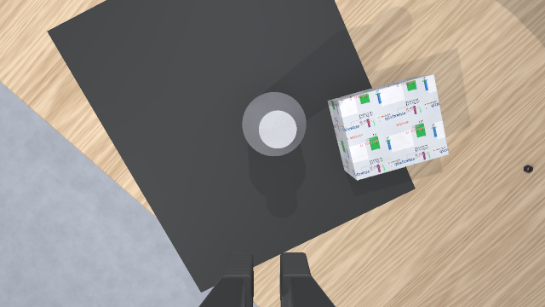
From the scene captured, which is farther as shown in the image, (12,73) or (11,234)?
(11,234)

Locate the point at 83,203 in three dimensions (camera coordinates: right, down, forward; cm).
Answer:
(-80.8, 21.2, 138.6)

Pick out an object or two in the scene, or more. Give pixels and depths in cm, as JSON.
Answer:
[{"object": "bottle", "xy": [274, 124], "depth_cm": 25.6}, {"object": "nut", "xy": [530, 169], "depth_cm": 46.0}, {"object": "box", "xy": [389, 126], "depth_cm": 38.2}]

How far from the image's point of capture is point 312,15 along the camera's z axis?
0.416 meters

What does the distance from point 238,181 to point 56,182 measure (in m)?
1.264

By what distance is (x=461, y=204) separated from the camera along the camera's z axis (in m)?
0.466

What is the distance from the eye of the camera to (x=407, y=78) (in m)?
0.434

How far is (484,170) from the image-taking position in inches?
18.10

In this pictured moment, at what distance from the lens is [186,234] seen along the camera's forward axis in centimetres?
45.6

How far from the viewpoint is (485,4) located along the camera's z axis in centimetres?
42.3

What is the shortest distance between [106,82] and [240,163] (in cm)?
20.1

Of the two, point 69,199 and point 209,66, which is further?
point 69,199

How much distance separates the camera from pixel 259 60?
422mm

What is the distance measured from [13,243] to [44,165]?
14.92 inches

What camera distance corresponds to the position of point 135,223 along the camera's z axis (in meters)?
1.410

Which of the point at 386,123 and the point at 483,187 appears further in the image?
the point at 483,187

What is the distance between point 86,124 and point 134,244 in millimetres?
1149

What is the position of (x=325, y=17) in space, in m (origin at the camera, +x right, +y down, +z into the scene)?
(0.068, -0.174, 0.417)
